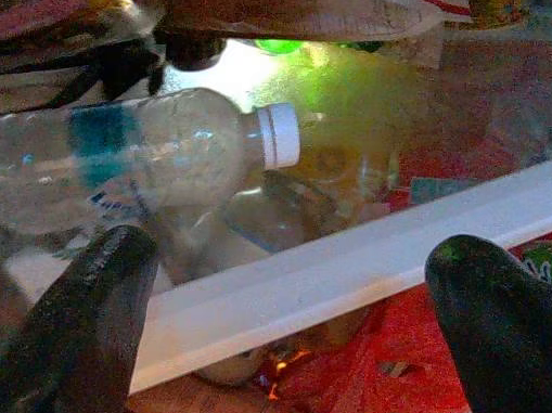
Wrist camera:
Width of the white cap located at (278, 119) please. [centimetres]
1.5 cm
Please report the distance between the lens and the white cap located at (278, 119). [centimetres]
17.5 cm
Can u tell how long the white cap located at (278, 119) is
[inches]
1.0 in
